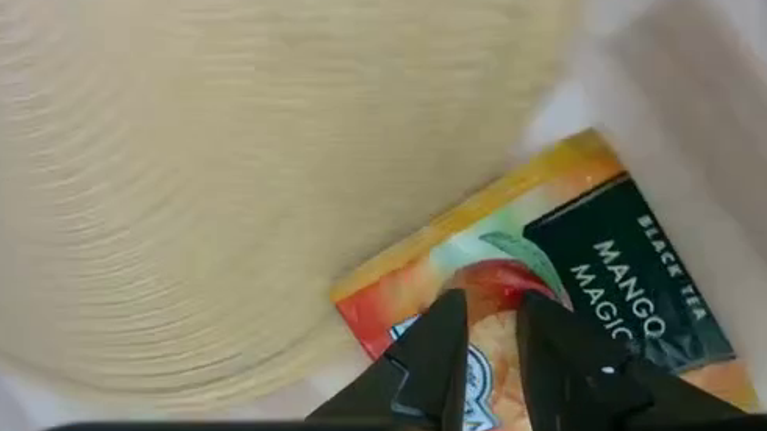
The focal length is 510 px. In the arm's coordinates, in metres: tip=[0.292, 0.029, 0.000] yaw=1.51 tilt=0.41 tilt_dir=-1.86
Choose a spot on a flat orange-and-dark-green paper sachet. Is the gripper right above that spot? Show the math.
Flat orange-and-dark-green paper sachet: pixel (592, 252)
Spot straight below the gripper: (503, 313)
Error right in the image ≈ 0.017 m
Error up in the image ≈ 0.015 m
Image right, in the arm's axes = (cos(yaw), sin(yaw)) = (cos(1.51), sin(1.51)) = (0.061, 0.998)
Image up, in the arm's axes = (-sin(yaw), cos(yaw)) = (-0.998, 0.061)
Move = error right * image right + error up * image up = 0.017 * (0.061, 0.998) + 0.015 * (-0.998, 0.061) = (-0.014, 0.018) m
Target = tip + move = (0.292, 0.029) + (-0.014, 0.018) = (0.278, 0.047) m
Distance to move = sqrt((-0.014)^2 + 0.018^2) = 0.023 m
Lined up (within 0.02 m)? 0.023 >= 0.02, so no
